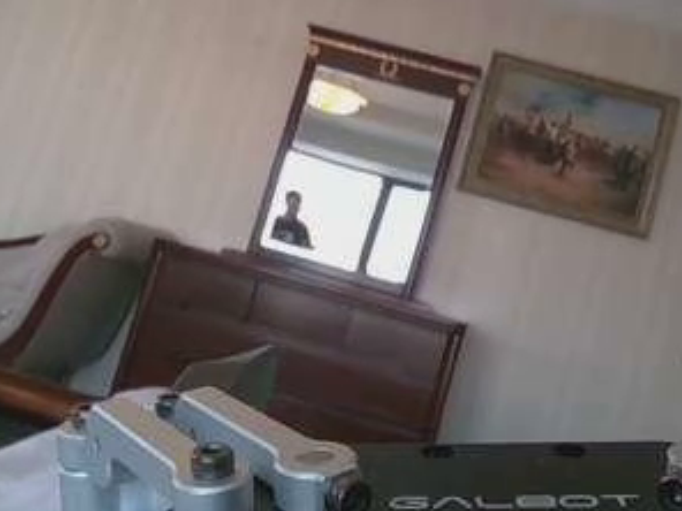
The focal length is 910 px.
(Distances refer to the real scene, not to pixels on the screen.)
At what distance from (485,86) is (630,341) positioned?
1173 mm

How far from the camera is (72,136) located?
12.556ft

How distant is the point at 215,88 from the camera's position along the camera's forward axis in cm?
377.0

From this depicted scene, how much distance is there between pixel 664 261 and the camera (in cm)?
351.9

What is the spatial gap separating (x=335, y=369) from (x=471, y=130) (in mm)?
1131

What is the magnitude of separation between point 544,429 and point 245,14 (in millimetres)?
2065

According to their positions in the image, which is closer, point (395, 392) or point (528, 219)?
point (395, 392)

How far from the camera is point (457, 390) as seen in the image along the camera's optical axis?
360.0 centimetres

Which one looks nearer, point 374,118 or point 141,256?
point 141,256

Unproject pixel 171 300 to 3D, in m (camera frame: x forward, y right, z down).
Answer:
(3.288, -0.583, 0.149)

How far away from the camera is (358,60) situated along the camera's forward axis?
3.656 meters

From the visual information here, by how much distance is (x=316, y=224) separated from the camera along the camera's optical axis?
3670 mm

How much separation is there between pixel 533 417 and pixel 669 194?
1036mm

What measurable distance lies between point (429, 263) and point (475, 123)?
59.8cm

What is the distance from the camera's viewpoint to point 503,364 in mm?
3584

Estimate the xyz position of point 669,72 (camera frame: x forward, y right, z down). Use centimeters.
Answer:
(354.9, 134.1, -74.4)

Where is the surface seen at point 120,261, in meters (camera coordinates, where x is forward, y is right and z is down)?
(3.174, -0.733, 0.012)

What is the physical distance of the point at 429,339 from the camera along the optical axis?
317.7 cm

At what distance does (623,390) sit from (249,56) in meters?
2.015

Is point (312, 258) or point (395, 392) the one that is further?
point (312, 258)

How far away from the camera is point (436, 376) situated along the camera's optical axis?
317.1 cm
